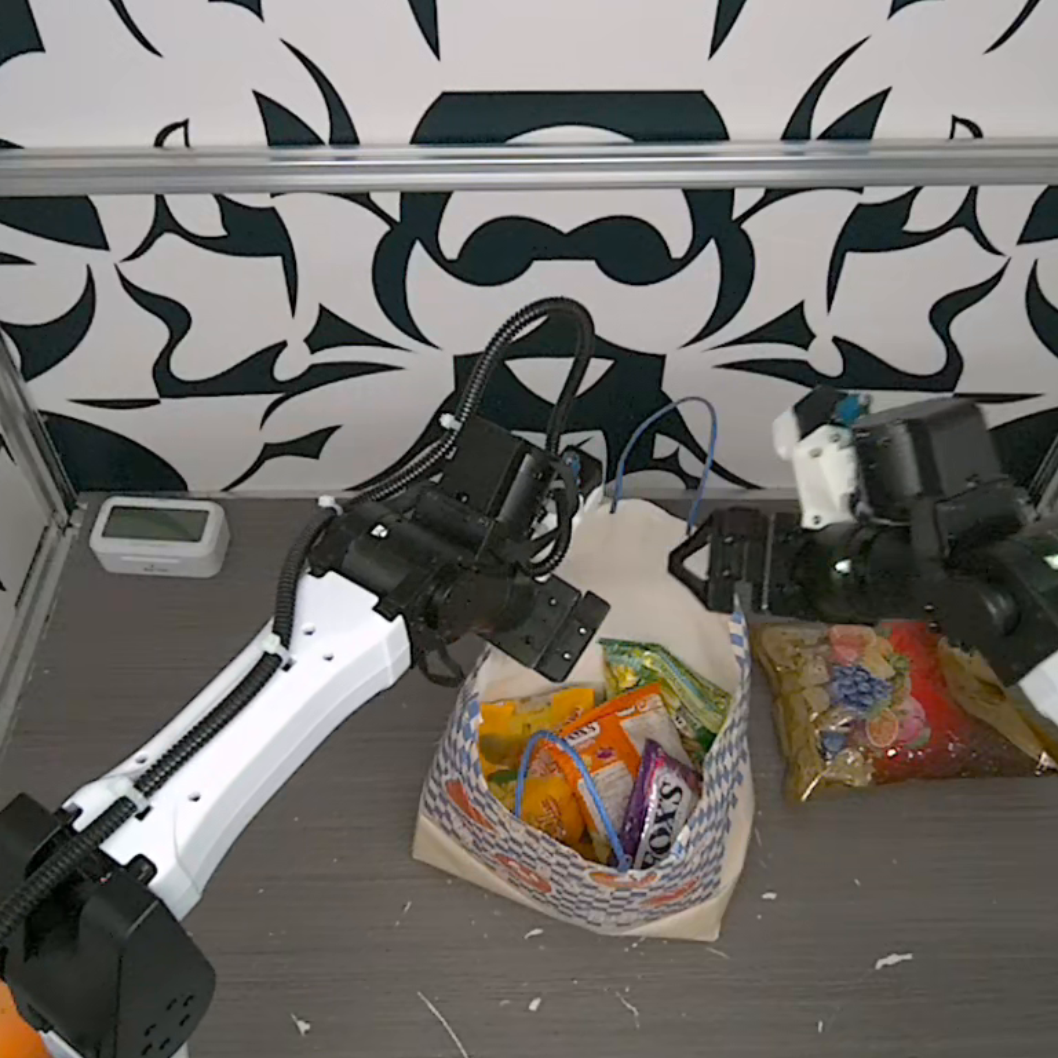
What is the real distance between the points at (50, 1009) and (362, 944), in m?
0.44
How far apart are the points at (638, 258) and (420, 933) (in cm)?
68.2
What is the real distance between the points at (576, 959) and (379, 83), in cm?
77.8
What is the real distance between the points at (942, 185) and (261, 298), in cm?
67.8
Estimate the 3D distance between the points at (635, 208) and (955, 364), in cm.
41.0
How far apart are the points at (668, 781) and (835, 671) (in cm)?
26.9
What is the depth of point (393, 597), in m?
0.54
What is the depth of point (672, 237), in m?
1.03
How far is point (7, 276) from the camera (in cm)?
104.8
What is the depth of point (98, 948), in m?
0.44
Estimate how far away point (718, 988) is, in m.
0.88
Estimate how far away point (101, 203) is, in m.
1.00
